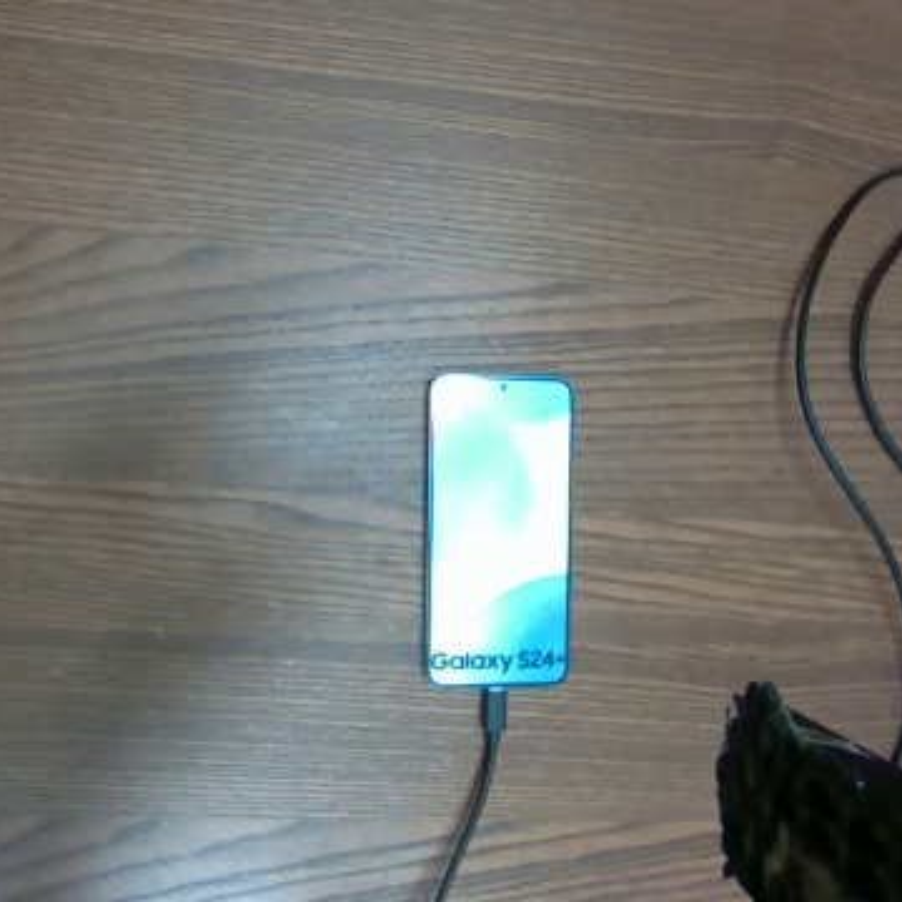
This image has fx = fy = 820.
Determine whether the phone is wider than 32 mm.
Yep
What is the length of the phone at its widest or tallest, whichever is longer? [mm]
Approximately 157 mm
